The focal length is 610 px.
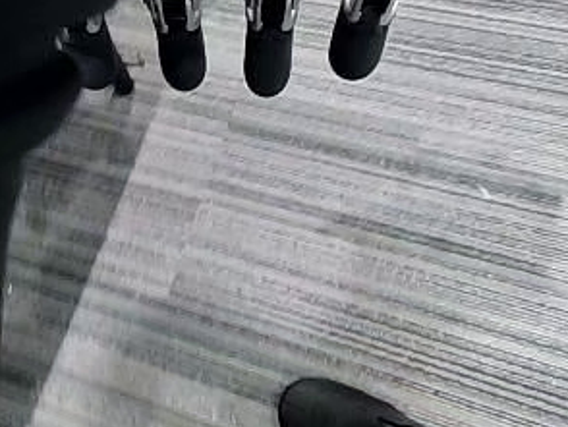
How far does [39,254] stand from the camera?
0.628m

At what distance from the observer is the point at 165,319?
0.596 meters

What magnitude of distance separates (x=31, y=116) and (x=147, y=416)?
1.820 feet

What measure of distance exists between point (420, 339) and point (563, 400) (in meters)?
0.124

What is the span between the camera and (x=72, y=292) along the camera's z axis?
611mm

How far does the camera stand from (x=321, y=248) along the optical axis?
61.0 cm

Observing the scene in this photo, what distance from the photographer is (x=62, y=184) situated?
0.653 metres

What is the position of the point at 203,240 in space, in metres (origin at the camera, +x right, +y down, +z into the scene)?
(-0.083, 0.028, 0.620)

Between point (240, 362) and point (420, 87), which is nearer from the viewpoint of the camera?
point (240, 362)

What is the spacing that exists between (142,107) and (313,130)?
0.639ft

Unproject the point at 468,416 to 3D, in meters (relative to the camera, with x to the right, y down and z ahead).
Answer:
(0.158, 0.177, 0.553)

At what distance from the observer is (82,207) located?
642 mm

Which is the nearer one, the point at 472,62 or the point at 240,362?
the point at 240,362

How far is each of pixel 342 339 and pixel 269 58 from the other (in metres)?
0.425

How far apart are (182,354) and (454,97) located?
1.243 ft

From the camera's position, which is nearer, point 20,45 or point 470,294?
point 20,45

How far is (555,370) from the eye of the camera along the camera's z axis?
56.1 cm

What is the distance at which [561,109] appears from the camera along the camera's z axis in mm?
642

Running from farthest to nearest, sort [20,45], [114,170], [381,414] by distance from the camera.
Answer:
1. [114,170]
2. [381,414]
3. [20,45]

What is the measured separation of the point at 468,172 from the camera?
625 mm

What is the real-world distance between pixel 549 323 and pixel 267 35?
1.582ft

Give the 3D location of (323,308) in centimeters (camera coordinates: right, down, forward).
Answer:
(3.6, 9.1, 59.0)

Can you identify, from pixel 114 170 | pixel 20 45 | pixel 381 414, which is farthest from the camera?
pixel 114 170
